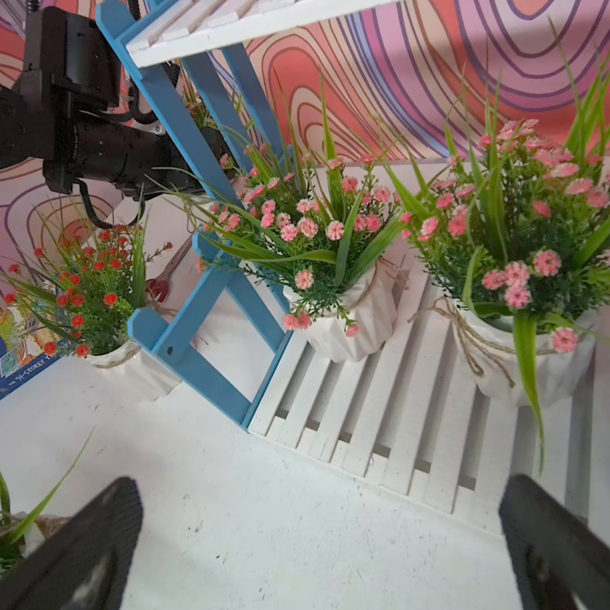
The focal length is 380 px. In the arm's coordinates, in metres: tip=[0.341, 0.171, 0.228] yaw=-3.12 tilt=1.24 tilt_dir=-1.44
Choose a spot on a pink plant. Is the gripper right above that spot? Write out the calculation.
Pink plant: at (548, 262)
Spot straight below the gripper: (428, 604)
Offset right in the image ≈ 0.091 m
Offset up in the image ≈ 0.097 m
Image right, in the arm's axes = (cos(yaw), sin(yaw)) = (cos(-3.12), sin(-3.12)) = (-1.000, -0.022)
Image up, in the arm's axes = (-sin(yaw), cos(yaw)) = (0.022, -1.000)
Move = offset right · image right + offset up · image up = 0.091 · (-1.000, -0.022) + 0.097 · (0.022, -1.000) = (-0.089, -0.099) m
Target = tip + move = (0.341, 0.171) + (-0.089, -0.099) = (0.252, 0.072) m
Length of the move = √((-0.089)² + (-0.099)²) = 0.133 m
Lined up (within 0.02 m)? 0.133 ≥ 0.02, so no
